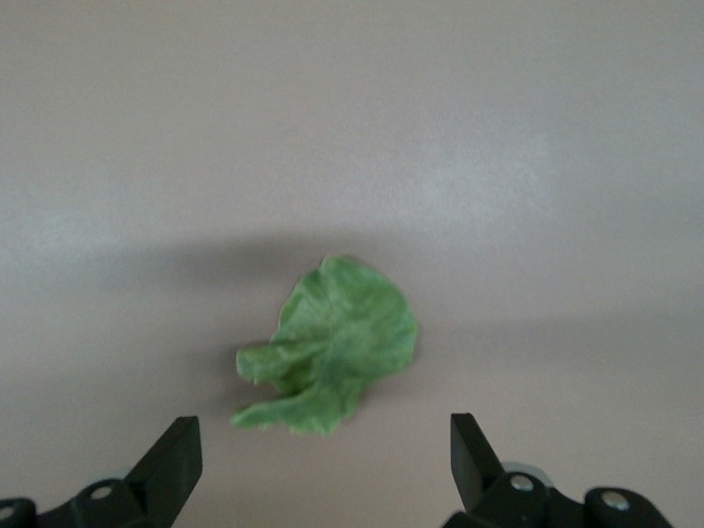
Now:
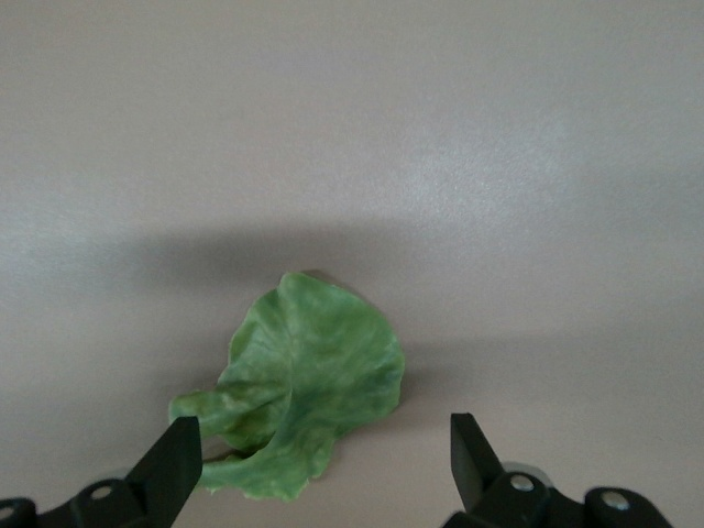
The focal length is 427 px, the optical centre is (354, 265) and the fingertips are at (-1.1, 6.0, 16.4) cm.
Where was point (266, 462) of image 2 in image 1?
[311, 400]
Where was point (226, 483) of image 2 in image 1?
[277, 418]
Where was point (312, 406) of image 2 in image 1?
[347, 358]
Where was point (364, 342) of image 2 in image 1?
[386, 311]
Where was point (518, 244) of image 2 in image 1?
[507, 238]
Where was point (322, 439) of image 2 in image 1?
[351, 387]
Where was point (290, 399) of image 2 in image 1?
[331, 351]
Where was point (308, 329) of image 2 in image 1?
[344, 299]
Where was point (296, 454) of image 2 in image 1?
[333, 396]
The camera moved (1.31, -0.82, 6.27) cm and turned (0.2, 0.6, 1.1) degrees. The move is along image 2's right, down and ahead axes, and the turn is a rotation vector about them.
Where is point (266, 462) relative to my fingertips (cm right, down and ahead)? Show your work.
Same point in image 1: (311, 400)
Lens distortion: small
Corrected for the turn = (311, 400) rotated by (-0.2, -0.6, -1.1) degrees = (309, 403)
Disparity in y = 403 - 462 = -59 px
Pixels from centre = 403 - 265 = 138 px
Depth = (focal length * move down - pixels from centre * move ahead) / disparity = (427 * (-0.82) - 138 * 6.27) / (-59) = (-350.14 - 865.26) / (-59) = -1215.4 / (-59) = 20.6 cm
Right of the camera = (x - centre x) * depth / focal length = (266 - 354) * 20.6 / 427 = -4.2 cm
Down from the camera = (y - centre y) * depth / focal length = (462 - 265) * 20.6 / 427 = 9.5 cm
Offset = (right, down, depth) - fingertips = (-4.2, 9.5, 20.6) - (-1.1, 6.0, 16.4) = (-3.1, 3.5, 4.2) cm
Is that point where the fingertips would close? no
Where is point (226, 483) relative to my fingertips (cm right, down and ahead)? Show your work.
Same point in image 1: (277, 418)
Lens distortion: small
Corrected for the turn = (277, 418) rotated by (-0.2, -0.6, -1.1) degrees = (275, 421)
Disparity in y = 421 - 483 = -62 px
Pixels from centre = 421 - 265 = 156 px
Depth = (focal length * move down - pixels from centre * move ahead) / disparity = (427 * (-0.82) - 156 * 6.27) / (-62) = (-350.14 - 978.12) / (-62) = -1328.26 / (-62) = 21.4 cm
Right of the camera = (x - centre x) * depth / focal length = (226 - 354) * 21.4 / 427 = -6.4 cm
Down from the camera = (y - centre y) * depth / focal length = (483 - 265) * 21.4 / 427 = 10.9 cm
Offset = (right, down, depth) - fingertips = (-6.4, 10.9, 21.4) - (-1.1, 6.0, 16.4) = (-5.3, 4.9, 5.0) cm
Is that point where the fingertips would close? no
